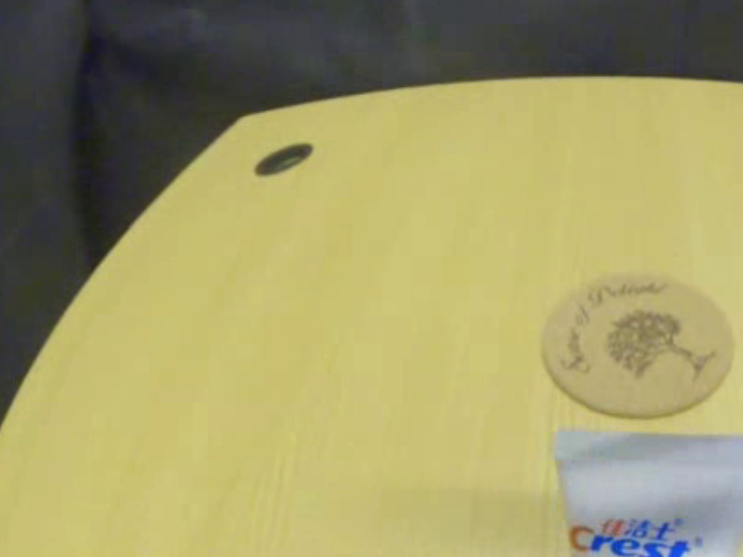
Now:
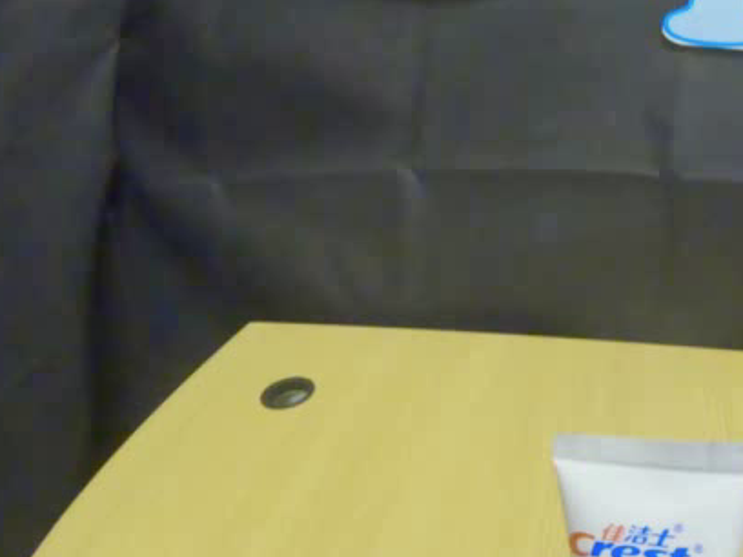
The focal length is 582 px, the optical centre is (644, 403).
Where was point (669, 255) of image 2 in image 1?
[691, 6]
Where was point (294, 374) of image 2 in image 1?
[289, 143]
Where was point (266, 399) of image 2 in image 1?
[261, 169]
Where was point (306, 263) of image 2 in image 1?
[297, 58]
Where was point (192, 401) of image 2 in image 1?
[183, 189]
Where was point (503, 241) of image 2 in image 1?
[509, 2]
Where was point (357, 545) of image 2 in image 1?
[363, 278]
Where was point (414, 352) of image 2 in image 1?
[419, 110]
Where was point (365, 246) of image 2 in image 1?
[359, 29]
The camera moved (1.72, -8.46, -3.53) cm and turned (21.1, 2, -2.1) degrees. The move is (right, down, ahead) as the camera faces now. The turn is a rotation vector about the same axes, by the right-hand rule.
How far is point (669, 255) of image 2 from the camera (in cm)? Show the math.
Same point in image 1: (691, 6)
Lens distortion: too large to triangulate
Depth ≈ 72.8 cm
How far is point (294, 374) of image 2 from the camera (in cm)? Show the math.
Same point in image 1: (289, 143)
Lens distortion: too large to triangulate
Depth ≈ 54.8 cm
